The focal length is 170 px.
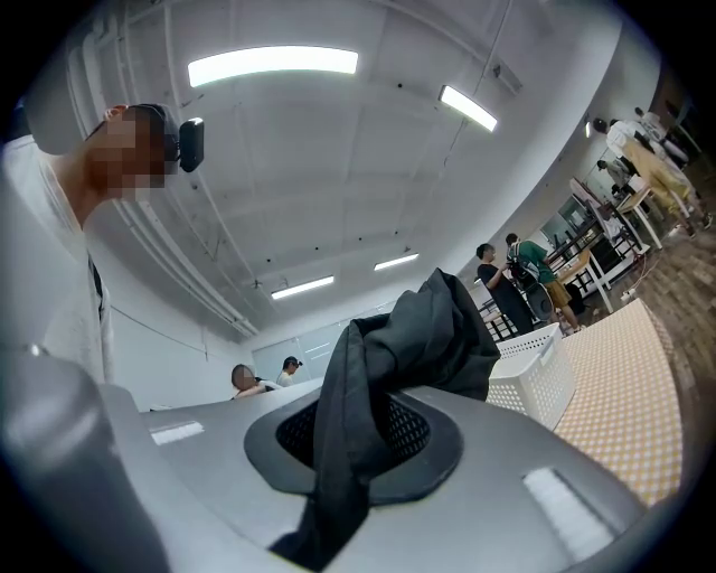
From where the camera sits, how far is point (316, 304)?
4236 millimetres

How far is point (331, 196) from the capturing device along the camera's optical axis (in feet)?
8.857

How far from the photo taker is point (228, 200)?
1.946 meters

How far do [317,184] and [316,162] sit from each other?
13.80 inches

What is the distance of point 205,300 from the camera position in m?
1.969

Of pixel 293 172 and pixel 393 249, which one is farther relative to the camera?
pixel 393 249

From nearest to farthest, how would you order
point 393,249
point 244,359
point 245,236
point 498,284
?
point 498,284, point 245,236, point 244,359, point 393,249

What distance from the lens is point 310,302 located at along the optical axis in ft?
13.936

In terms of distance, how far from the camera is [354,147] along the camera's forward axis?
2095 mm

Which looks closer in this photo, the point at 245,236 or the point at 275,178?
the point at 275,178

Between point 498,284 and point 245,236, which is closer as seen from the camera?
point 498,284

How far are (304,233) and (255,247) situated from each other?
0.982 meters

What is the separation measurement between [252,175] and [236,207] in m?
0.568

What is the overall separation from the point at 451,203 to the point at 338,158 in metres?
2.990

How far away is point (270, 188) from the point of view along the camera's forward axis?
212.1cm

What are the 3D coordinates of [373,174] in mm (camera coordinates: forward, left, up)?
(2614, -242, 2031)

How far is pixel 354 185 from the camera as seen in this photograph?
8.799 feet

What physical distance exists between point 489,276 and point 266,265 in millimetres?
3974

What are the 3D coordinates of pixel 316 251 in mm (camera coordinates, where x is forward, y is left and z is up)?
(3641, 961, 862)

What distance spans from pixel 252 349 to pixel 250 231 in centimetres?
257.8

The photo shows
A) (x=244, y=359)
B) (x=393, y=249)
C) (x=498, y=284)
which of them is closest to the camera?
(x=498, y=284)

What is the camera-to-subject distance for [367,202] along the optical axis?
3.099 m

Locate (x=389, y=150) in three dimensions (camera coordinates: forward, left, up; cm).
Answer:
(231.0, -50.7, 231.1)
